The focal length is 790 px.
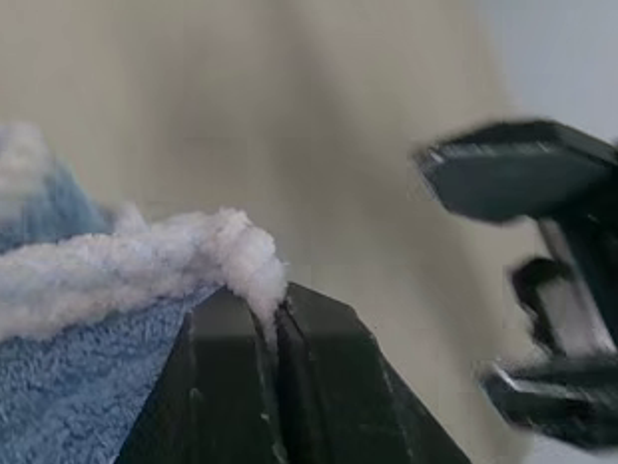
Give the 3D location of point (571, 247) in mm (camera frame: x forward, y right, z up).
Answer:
(210, 65, -4)

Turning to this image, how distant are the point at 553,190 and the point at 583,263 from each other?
2.4 centimetres

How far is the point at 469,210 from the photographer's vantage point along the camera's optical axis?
0.195m

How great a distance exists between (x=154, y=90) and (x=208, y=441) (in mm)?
174

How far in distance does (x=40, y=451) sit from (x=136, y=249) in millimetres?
27

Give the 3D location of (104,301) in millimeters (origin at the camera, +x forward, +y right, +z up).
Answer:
(93, -25, -9)

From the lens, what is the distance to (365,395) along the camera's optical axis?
0.238ft

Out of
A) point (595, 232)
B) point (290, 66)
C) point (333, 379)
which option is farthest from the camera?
point (290, 66)

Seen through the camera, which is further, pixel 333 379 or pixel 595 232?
pixel 595 232

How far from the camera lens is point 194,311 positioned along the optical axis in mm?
86

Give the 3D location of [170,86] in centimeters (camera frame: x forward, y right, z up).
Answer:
(23.3, -4.2, 4.4)

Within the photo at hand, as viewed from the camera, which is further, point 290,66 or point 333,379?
point 290,66

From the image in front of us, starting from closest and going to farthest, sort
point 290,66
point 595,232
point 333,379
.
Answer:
point 333,379
point 595,232
point 290,66

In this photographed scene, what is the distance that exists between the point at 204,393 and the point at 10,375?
3.2 cm

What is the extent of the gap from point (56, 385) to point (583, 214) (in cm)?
15.1

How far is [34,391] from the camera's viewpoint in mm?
92

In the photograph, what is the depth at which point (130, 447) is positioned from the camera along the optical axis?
0.068 meters

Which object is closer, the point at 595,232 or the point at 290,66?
the point at 595,232

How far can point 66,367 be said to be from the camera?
0.095 meters

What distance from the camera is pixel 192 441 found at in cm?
6.6

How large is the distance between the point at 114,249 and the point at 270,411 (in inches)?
1.33

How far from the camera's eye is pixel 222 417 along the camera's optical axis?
6.9 centimetres

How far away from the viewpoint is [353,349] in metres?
0.079
